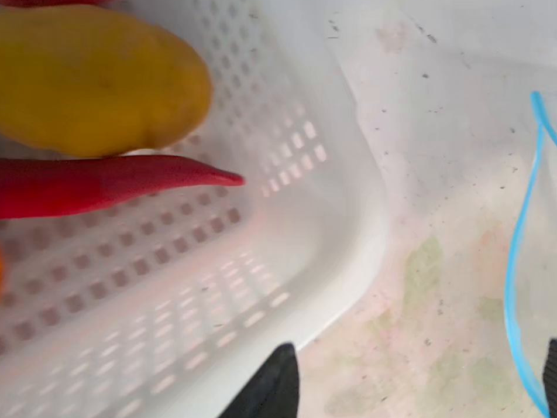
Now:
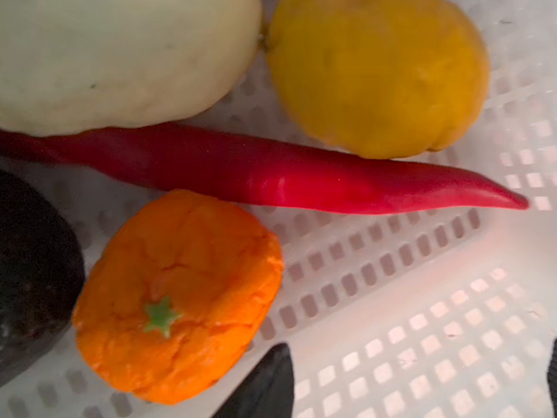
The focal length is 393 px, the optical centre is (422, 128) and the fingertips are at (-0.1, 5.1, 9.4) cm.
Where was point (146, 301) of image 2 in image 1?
out of view
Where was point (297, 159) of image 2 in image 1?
[12, 168]
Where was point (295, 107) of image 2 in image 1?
out of view
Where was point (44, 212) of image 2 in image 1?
out of view
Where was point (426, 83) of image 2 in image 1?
[112, 82]
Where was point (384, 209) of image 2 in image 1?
[107, 201]
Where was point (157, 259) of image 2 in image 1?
out of view
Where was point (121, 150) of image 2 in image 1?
out of view
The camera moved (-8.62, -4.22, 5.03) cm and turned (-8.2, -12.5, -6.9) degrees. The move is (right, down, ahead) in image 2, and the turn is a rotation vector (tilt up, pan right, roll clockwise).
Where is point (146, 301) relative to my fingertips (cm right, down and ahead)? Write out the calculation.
Match in image 1: out of view, so can't triangulate
Depth ~ 12.0 cm
Right of the camera ~ -8.4 cm
Down from the camera ~ 4.9 cm
Offset = (right, down, depth) - fingertips = (-8.4, 4.9, 12.0) - (-0.1, 5.1, 9.4) = (-8.3, -0.2, 2.6) cm
Would the fingertips close on that exact spot? no
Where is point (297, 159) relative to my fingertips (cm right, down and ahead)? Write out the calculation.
Match in image 1: (12, 168)
Lens distortion: small
Corrected for the turn = (12, 168) rotated by (8.2, 12.5, 6.9) degrees = (160, 73)
Disparity in x = 160 - 297 = -137 px
Pixels from centre = 160 - 422 = -262 px
Depth = (focal length * move right - pixels from centre * move ahead) / disparity = (393 * (-8.62) - (-262) * 5.03) / (-137) = (-3387.66 - (-1317.86)) / (-137) = -2069.8 / (-137) = 15.1 cm
Right of the camera = (x - centre x) * depth / focal length = (297 - 422) * 15.1 / 393 = -4.8 cm
Down from the camera = (y - centre y) * depth / focal length = (159 - 128) * 15.1 / 393 = 1.2 cm
Offset = (right, down, depth) - fingertips = (-4.8, 1.2, 15.1) - (-0.1, 5.1, 9.4) = (-4.7, -3.9, 5.7) cm
Would the fingertips close on that exact spot? no
